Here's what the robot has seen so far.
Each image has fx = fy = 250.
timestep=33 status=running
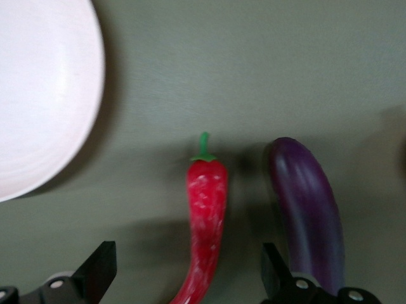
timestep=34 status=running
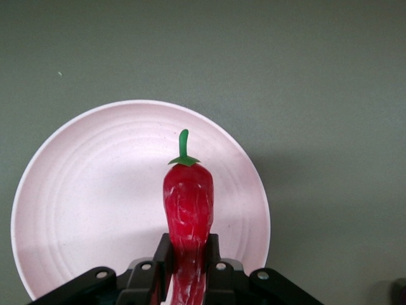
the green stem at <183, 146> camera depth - 16.7 cm.
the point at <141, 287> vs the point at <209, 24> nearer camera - The point at <141, 287>.
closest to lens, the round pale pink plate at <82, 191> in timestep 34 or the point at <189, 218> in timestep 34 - The point at <189, 218> in timestep 34.
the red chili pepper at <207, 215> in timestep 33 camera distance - 17.6 cm.
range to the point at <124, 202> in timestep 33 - 20.0 cm.
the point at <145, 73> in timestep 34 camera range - 21.1 cm.
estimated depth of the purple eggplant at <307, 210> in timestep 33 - 17.2 cm.
